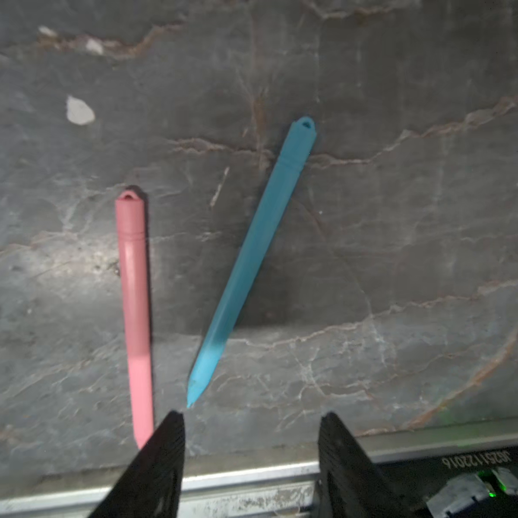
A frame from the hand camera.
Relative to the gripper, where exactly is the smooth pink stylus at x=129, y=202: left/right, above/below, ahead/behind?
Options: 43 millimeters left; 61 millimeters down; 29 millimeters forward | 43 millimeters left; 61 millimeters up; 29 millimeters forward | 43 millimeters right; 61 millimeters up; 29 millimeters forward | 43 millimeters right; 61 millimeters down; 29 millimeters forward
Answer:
43 millimeters left; 61 millimeters up; 29 millimeters forward
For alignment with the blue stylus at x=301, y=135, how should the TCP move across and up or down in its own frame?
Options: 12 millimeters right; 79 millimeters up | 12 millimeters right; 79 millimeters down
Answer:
12 millimeters right; 79 millimeters up
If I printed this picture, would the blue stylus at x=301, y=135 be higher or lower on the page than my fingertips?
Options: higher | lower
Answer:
higher
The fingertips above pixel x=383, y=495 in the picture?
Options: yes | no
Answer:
yes
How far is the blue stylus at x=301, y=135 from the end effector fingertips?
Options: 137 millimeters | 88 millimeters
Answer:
88 millimeters
